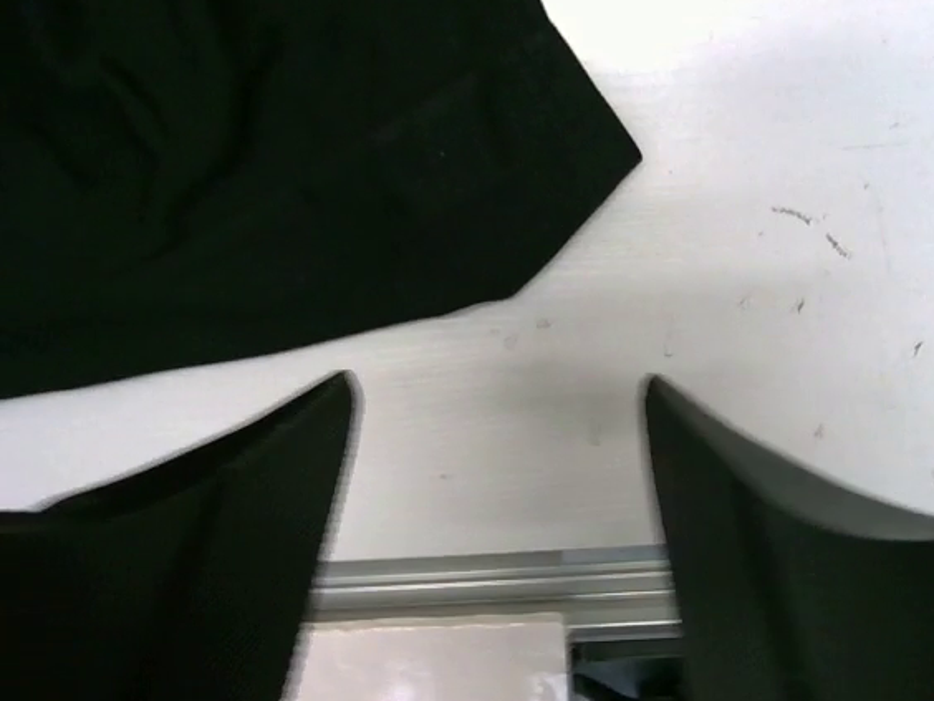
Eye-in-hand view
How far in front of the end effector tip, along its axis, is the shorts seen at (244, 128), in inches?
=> Around 4.7 in to go.
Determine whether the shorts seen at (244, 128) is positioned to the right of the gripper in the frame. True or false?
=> False.
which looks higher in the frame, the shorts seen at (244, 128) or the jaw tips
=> In the frame, the shorts seen at (244, 128) appears higher than the jaw tips.
